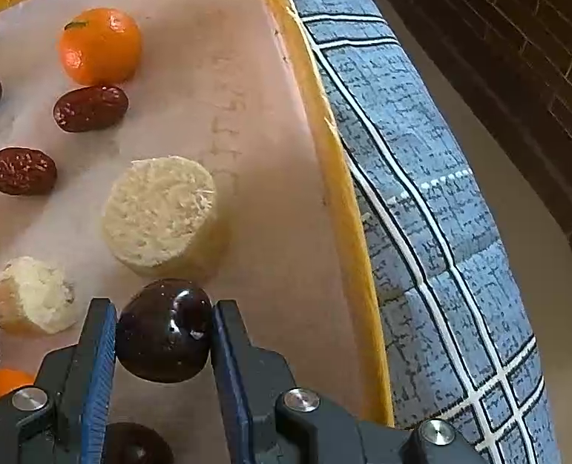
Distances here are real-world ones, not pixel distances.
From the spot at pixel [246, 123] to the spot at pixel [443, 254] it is 87 millimeters.
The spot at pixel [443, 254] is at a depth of 149 millimeters.
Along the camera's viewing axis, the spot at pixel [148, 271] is 128 millimeters out.
